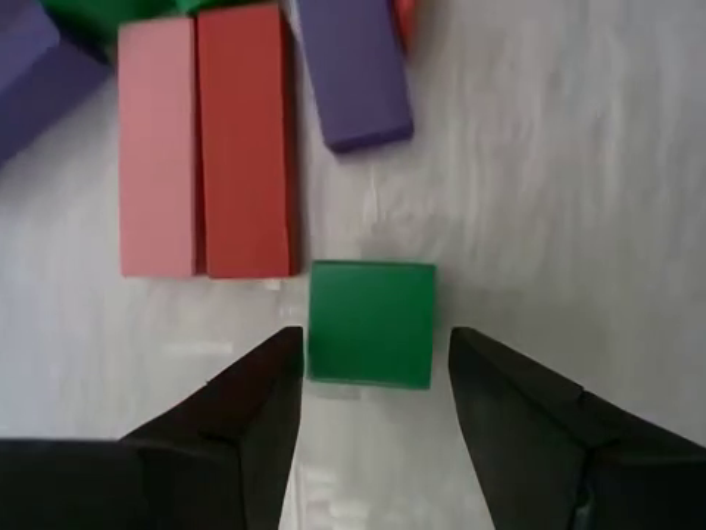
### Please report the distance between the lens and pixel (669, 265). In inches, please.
Looks like 5.3 in.

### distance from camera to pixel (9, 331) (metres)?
It's about 0.152 m away.

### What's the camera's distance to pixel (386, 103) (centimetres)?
12.5 cm from the camera.

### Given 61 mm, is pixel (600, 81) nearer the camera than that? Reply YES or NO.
NO

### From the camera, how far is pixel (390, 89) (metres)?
Around 0.125 m.

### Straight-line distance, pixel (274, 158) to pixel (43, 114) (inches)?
approx 3.0 in

